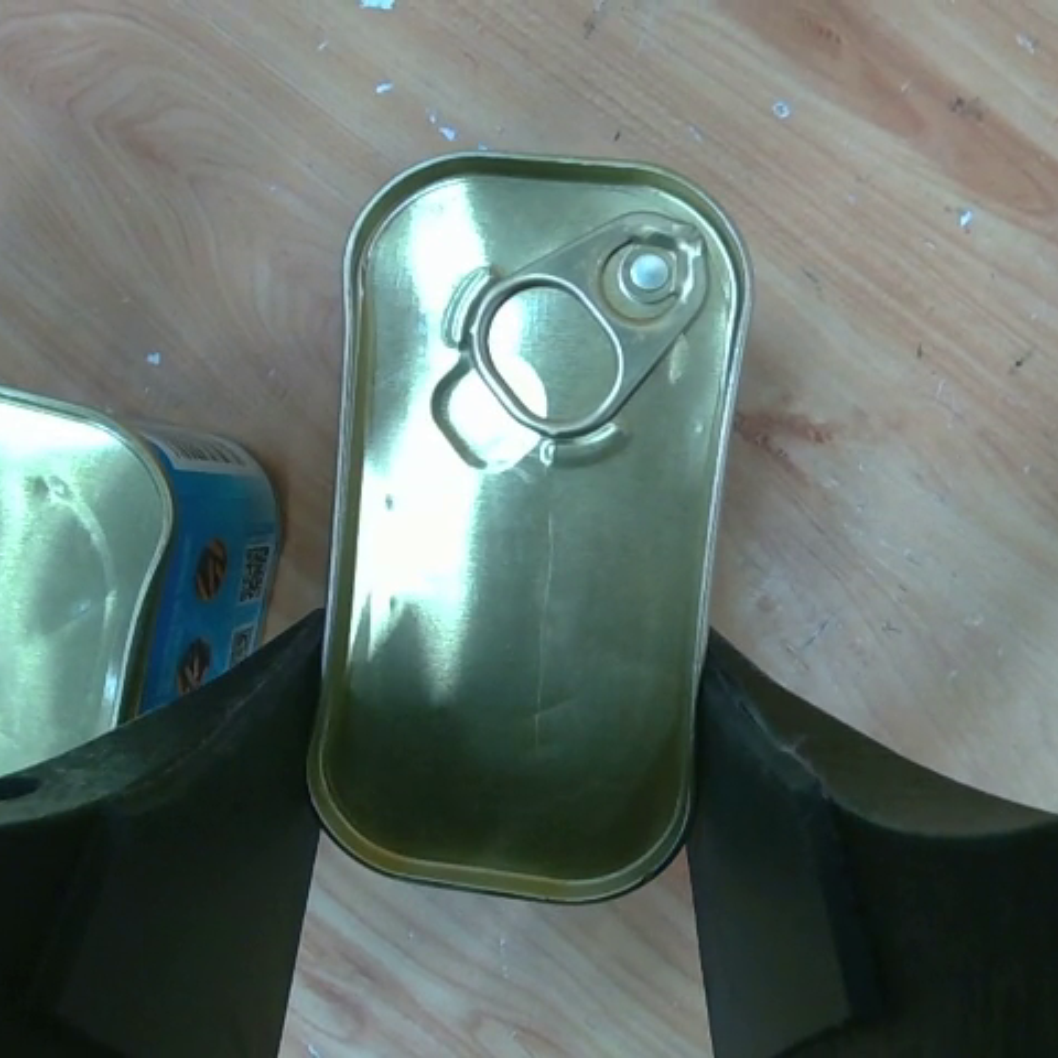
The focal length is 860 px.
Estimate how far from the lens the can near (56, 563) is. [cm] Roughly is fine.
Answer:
approximately 12 cm
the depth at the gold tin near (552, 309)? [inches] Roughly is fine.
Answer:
approximately 5 in
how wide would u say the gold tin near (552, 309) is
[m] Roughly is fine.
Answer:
approximately 0.05 m
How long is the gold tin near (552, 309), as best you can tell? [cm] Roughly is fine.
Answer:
approximately 10 cm
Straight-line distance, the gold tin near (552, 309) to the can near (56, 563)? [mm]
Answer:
approximately 80 mm
